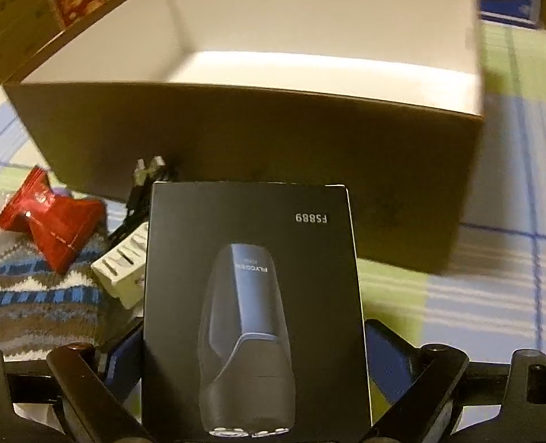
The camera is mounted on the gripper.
Prompt: Please tell me the depth of the spot at x=62, y=164 as seen from the camera.
Response: Depth: 0.334 m.

Prompt: Please tell me the depth of the spot at x=222, y=197 as seen from the camera.
Response: Depth: 0.137 m.

Prompt: Please tell me the depth of the spot at x=70, y=297 as seen from the camera.
Response: Depth: 0.225 m.

Prompt: Please tell me the depth of the spot at x=425, y=387 as seen from the camera.
Response: Depth: 0.075 m.

Prompt: Please tell me the depth of the spot at x=206, y=106 as seen from the camera.
Response: Depth: 0.217 m.

Prompt: Please tell me the depth of the spot at x=246, y=345 as seen from the camera.
Response: Depth: 0.105 m.

Prompt: What's the distance from my viewpoint to the spot at x=267, y=425?
Response: 0.097 m from the camera.

Prompt: Please compute the straight-line distance between the spot at x=206, y=106 and the spot at x=222, y=197.
Response: The distance is about 0.099 m.

